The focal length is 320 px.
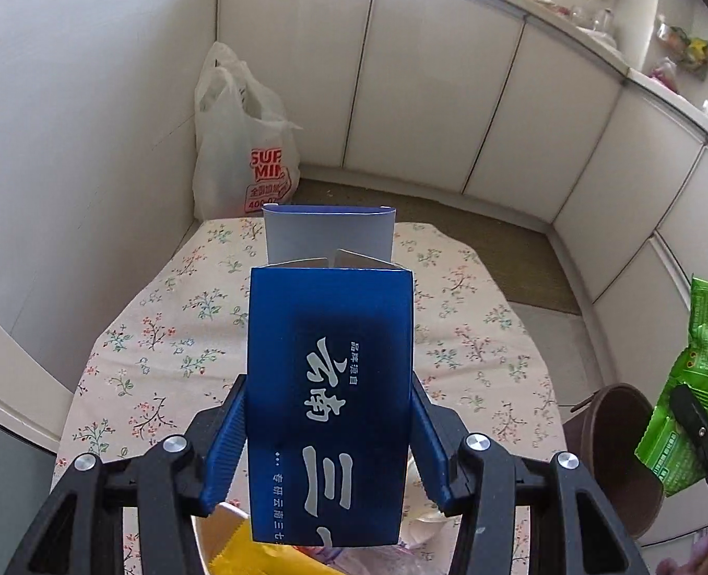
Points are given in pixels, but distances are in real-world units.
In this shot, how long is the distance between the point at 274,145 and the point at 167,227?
331 millimetres

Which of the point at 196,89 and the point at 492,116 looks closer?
the point at 196,89

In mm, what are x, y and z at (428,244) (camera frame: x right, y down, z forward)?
(123, -71, 515)

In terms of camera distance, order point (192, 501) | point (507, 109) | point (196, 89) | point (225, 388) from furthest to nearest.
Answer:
point (507, 109)
point (196, 89)
point (225, 388)
point (192, 501)

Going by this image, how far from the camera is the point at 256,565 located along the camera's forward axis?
13.6 centimetres

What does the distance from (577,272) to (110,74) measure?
134.1 cm

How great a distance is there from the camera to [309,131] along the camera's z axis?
86.3 centimetres

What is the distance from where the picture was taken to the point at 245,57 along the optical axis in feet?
2.188

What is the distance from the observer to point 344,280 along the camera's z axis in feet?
0.345

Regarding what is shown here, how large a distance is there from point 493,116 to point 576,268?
1.851ft

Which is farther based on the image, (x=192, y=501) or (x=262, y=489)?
(x=262, y=489)

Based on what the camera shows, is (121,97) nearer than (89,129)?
No

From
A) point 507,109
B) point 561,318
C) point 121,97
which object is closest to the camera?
point 121,97

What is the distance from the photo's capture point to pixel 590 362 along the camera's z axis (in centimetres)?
76.6

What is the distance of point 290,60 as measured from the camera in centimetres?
68.7

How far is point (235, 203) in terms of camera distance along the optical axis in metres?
0.762

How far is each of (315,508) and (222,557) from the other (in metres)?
0.133

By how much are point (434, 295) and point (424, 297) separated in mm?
18

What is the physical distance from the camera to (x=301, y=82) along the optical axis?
0.741m

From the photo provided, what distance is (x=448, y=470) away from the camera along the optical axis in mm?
68

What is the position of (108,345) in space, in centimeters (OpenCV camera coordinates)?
(-29.3, 6.7, 29.9)

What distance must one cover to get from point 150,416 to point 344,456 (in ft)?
0.909

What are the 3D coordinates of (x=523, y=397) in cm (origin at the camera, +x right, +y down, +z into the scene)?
(22.6, 13.9, 36.2)
